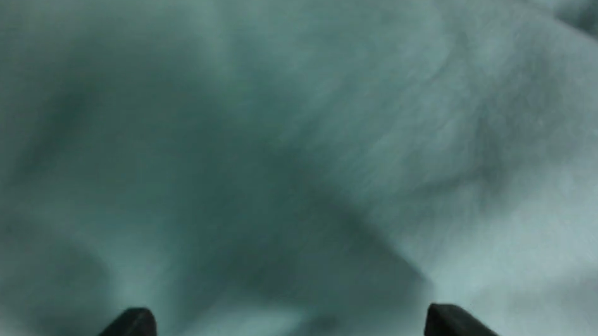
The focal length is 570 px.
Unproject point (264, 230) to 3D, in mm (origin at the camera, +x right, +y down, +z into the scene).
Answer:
(-9, 15, 140)

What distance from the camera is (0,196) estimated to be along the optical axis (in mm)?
147

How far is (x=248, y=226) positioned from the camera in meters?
0.141

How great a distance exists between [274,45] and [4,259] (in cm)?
9.2

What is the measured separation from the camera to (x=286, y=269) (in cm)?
14.0

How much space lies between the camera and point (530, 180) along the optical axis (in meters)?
0.127

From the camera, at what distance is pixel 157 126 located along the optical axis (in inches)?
5.64

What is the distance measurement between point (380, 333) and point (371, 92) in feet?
0.190

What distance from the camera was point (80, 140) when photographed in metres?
0.146

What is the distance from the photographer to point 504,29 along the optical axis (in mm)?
126

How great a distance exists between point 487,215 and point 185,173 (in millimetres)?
72

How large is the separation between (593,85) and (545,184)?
0.022 m

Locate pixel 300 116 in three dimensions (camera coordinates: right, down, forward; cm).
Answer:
(0.0, -1.2, 13.3)

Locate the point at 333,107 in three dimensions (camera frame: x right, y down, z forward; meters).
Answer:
(0.008, -0.014, 0.131)

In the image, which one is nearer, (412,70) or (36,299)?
(412,70)

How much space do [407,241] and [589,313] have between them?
0.045 meters

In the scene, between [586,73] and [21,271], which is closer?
[586,73]

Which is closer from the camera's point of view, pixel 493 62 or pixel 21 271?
pixel 493 62

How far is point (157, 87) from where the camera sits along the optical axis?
14.2cm

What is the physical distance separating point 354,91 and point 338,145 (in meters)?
0.013

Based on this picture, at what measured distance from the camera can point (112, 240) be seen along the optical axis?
149 mm
